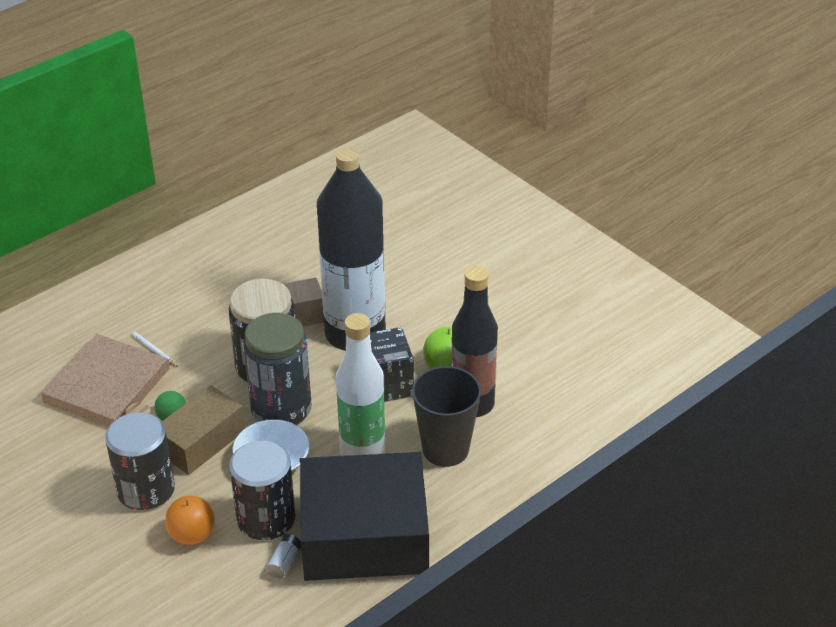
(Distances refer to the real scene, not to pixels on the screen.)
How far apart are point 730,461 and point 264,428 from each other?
0.635 m

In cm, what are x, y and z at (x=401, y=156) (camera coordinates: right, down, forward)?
(-2.8, -25.9, 242.5)

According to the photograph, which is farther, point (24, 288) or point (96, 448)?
point (24, 288)

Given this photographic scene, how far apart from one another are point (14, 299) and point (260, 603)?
1890 millimetres

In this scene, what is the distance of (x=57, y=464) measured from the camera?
6.308 ft

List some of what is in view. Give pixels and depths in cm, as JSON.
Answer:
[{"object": "cup", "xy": [446, 397], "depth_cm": 192.4}]

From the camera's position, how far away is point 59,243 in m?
3.597

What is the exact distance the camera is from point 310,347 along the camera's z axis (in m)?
2.087

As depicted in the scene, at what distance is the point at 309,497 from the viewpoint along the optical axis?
178.1 centimetres

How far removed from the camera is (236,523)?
6.062 ft

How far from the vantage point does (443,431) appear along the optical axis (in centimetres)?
185.9

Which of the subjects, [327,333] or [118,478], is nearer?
[118,478]

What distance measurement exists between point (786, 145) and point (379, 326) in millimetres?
2139

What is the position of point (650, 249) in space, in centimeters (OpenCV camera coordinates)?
(56.4, -15.6, 357.2)

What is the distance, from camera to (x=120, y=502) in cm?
186.9

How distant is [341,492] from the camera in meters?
1.787

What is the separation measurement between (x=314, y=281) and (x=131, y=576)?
53.4 cm

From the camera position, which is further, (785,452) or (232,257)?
(232,257)
